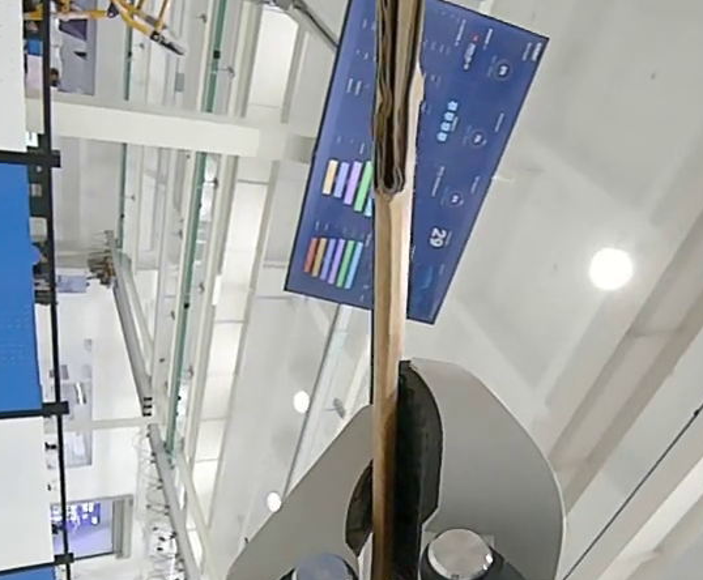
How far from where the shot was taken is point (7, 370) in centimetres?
327.8

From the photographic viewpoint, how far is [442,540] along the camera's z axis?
8.3 centimetres

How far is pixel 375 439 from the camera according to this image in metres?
0.112

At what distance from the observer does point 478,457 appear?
9.9cm

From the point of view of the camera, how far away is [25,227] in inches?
117.39

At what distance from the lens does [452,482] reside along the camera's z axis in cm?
9.4
